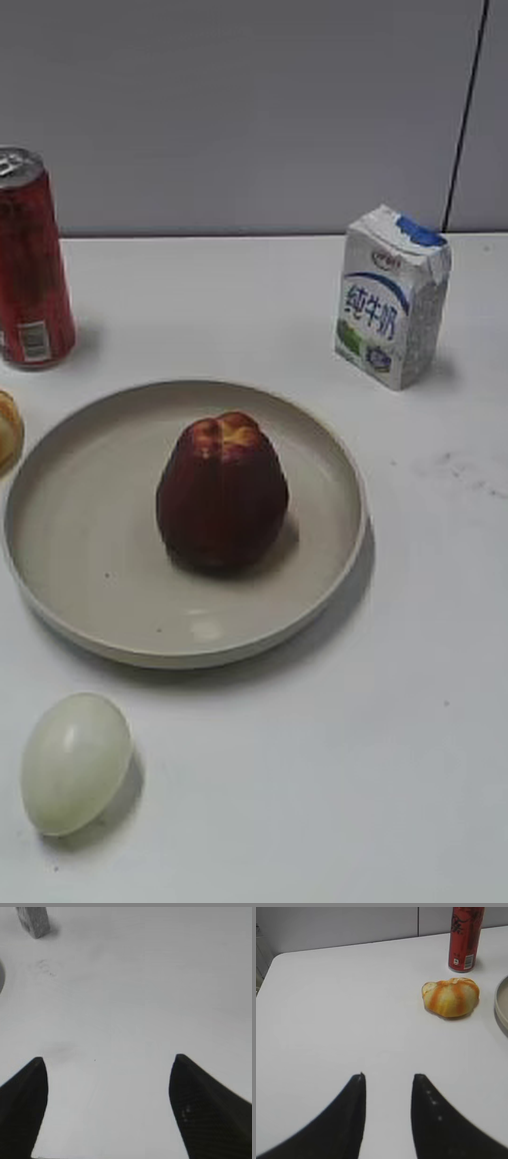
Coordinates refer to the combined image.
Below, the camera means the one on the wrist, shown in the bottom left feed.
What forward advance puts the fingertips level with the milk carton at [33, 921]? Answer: About 39.7 centimetres.
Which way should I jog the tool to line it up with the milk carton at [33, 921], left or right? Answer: Left for the milk carton at [33, 921].
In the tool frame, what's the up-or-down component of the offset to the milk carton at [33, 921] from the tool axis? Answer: Should be 4.9 centimetres up.
